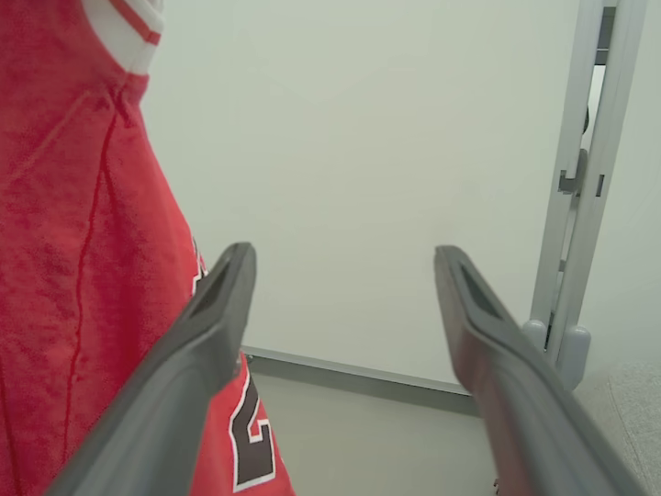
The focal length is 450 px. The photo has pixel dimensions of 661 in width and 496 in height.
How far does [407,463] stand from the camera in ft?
2.60

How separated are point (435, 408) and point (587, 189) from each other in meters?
0.50

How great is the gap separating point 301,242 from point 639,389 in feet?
1.86

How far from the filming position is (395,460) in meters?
0.79

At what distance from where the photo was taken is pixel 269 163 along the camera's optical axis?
82.6 cm

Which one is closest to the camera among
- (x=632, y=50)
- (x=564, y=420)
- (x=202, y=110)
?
(x=564, y=420)

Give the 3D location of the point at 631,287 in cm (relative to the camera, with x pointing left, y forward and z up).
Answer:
(-48.1, 72.1, -6.4)

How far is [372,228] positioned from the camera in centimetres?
81.4

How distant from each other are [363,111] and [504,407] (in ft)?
2.37

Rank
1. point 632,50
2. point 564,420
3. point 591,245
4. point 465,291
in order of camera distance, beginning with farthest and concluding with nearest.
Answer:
point 591,245
point 632,50
point 465,291
point 564,420

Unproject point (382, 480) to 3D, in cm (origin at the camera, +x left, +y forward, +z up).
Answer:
(-8.5, 75.8, -38.1)

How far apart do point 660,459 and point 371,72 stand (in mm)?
616

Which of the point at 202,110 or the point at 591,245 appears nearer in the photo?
the point at 591,245

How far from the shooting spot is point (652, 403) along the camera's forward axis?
433 millimetres

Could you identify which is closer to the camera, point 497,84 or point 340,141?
point 497,84

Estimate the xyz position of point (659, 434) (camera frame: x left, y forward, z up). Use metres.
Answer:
(-0.287, 0.397, -0.162)

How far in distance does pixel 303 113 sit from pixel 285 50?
11.0 centimetres

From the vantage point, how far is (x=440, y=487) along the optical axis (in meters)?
0.75

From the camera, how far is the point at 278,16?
28.79 inches

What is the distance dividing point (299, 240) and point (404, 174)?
0.777 ft

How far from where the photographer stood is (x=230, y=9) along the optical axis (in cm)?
74.6

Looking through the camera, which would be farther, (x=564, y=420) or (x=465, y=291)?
(x=465, y=291)

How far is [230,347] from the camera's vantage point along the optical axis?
0.295ft
